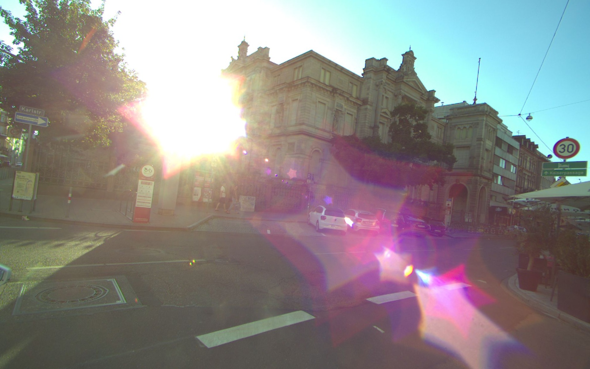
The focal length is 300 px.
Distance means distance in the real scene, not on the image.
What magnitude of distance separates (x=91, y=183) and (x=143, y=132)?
51.4 m

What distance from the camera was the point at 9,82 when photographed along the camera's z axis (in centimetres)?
1472

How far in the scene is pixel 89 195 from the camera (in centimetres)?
1567

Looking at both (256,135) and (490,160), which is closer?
(256,135)

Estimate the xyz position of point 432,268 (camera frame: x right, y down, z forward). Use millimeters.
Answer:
(4426, 2372, 9884)

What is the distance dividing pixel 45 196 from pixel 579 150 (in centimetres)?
2090

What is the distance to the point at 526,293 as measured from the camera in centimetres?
771

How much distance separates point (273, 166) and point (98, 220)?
26215 mm

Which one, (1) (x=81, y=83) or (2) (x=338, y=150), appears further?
(2) (x=338, y=150)

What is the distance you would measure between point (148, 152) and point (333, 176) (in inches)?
1729

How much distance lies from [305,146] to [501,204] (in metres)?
41.4

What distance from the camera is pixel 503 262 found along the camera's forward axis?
14.3 m

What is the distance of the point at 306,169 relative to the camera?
1288 inches

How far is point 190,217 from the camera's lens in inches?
562

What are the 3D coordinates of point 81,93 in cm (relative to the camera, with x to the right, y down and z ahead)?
(-1081, -484, 1529)

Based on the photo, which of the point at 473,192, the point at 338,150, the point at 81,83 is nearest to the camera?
the point at 81,83

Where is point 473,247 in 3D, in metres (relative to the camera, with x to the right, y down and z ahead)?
(11.17, 3.35, 19.08)

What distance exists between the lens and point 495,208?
49304 millimetres

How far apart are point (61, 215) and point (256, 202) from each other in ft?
44.7

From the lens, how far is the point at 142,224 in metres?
10.7

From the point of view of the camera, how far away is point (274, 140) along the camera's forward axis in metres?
35.6

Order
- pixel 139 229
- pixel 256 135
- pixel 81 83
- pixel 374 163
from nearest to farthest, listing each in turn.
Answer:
pixel 139 229, pixel 81 83, pixel 374 163, pixel 256 135

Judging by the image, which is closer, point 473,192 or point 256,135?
point 256,135
